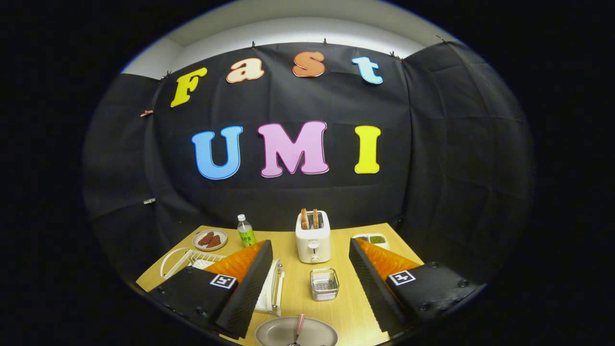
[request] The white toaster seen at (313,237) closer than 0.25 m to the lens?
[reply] no
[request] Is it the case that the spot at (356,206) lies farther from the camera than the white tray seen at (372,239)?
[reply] yes
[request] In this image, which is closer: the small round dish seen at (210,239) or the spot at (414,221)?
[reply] the small round dish seen at (210,239)
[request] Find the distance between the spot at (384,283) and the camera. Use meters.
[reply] 0.064 m
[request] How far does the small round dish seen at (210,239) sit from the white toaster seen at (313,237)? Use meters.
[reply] 0.572 m
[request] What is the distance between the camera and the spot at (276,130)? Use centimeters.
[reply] 75.9 cm
